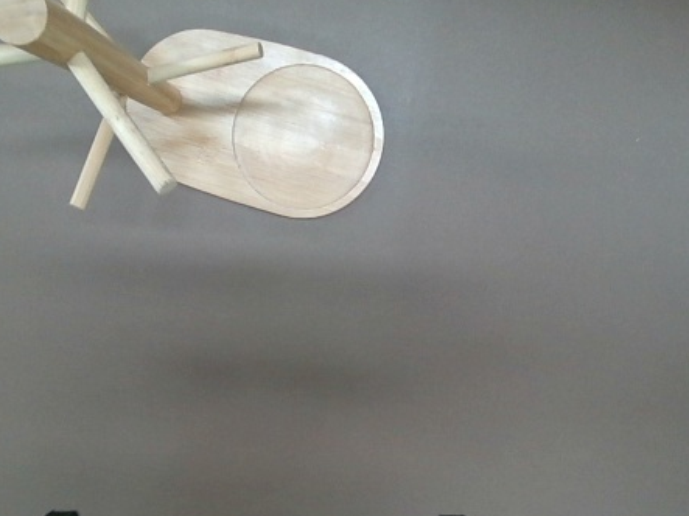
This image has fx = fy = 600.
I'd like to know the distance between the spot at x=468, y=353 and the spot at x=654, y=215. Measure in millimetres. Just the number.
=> 203
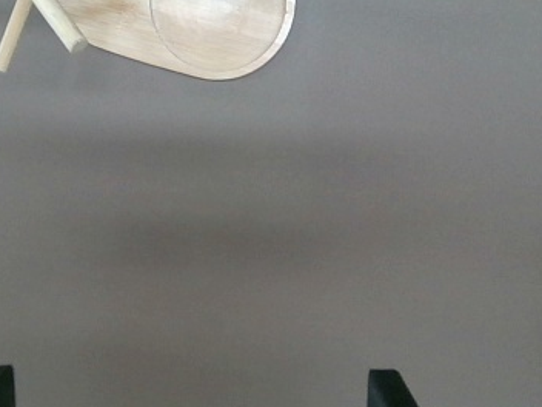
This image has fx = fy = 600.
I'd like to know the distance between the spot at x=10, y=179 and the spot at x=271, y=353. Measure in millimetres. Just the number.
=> 306
